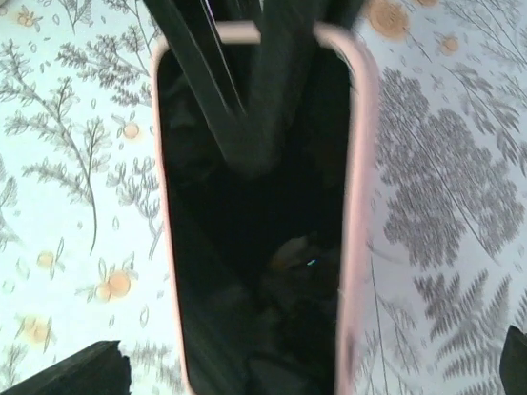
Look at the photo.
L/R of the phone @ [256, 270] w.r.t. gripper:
Left
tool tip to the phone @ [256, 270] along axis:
42 millimeters
